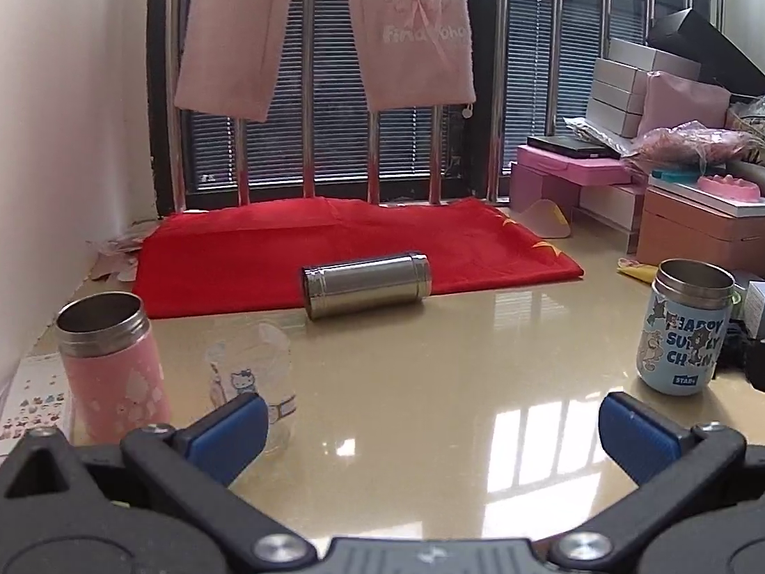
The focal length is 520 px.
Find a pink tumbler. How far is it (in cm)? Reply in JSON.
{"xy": [108, 367], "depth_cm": 31.6}
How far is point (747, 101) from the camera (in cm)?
90.1
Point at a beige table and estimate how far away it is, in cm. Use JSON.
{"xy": [437, 402], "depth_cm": 45.1}
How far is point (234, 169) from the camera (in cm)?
93.9
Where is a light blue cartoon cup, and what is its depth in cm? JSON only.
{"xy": [686, 334], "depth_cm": 42.0}
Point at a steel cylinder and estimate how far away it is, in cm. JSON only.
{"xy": [366, 284], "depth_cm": 58.8}
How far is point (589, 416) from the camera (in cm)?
43.1
